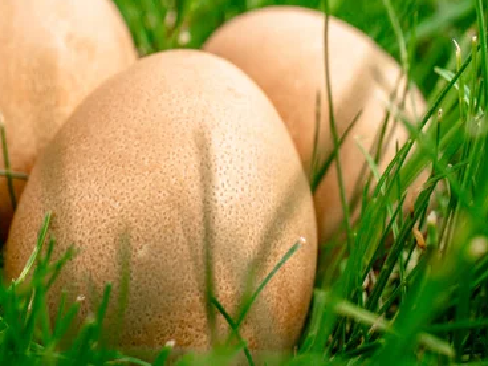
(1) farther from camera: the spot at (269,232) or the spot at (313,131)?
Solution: the spot at (313,131)
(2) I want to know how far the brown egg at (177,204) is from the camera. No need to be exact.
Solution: about 0.18 m
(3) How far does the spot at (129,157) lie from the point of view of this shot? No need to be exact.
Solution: about 0.18 m
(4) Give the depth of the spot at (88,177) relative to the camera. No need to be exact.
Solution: about 0.18 m
